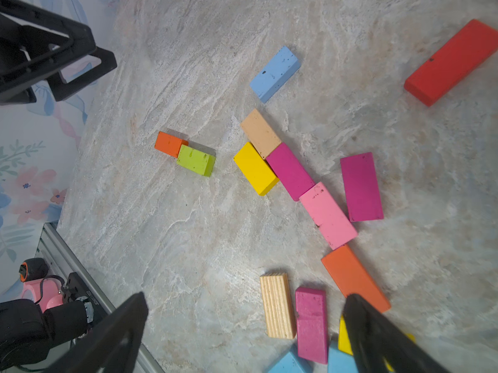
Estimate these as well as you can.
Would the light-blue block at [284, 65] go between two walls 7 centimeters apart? Yes.
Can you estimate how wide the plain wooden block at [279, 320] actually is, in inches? 1.3
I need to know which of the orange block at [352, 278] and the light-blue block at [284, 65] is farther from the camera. light-blue block
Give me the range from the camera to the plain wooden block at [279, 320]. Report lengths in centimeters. 22.8
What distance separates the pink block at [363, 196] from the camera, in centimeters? 20.1
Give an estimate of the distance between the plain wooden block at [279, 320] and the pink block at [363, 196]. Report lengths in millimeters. 151
